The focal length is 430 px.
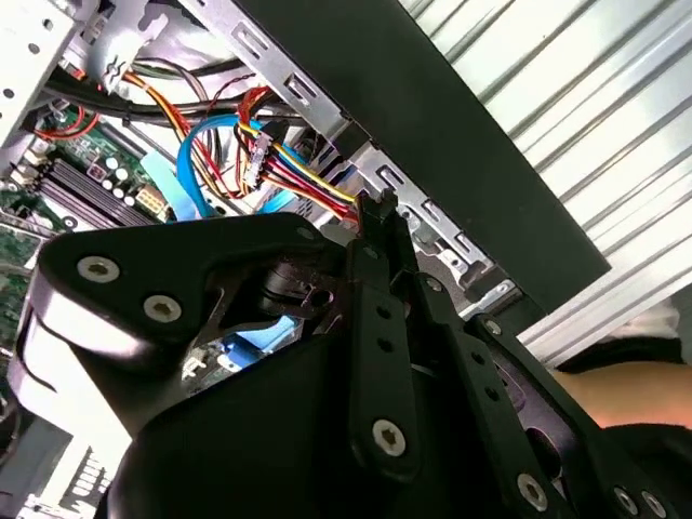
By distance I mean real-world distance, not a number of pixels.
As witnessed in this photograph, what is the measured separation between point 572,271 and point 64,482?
42.5 cm

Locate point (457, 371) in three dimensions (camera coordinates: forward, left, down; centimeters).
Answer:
(8.8, -2.3, 2.3)

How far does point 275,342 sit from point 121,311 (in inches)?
6.42

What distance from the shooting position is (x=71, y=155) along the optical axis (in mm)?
308

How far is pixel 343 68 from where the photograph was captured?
14.2cm

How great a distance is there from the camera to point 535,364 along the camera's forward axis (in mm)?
110

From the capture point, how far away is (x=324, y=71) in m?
0.142

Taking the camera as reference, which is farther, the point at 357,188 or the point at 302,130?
the point at 302,130

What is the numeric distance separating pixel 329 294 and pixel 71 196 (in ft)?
0.948

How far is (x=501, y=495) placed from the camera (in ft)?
0.206

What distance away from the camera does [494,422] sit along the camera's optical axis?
0.251 feet

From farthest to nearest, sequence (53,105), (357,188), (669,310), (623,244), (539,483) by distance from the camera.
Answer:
1. (669,310)
2. (623,244)
3. (53,105)
4. (357,188)
5. (539,483)

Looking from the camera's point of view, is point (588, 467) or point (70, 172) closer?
point (588, 467)

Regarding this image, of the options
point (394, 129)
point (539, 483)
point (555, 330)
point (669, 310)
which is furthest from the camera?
point (669, 310)

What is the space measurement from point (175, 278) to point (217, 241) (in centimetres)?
1.7

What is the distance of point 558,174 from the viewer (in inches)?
14.08

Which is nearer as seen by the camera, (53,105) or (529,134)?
(53,105)

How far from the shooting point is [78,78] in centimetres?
25.3

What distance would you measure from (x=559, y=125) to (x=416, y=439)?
340 mm

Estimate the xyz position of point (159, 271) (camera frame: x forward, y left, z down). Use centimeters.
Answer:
(7.7, 3.4, 0.3)

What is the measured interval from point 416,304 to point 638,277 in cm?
40.2

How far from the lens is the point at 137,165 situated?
316 millimetres

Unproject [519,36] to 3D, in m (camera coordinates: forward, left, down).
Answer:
(0.299, -0.124, -0.156)
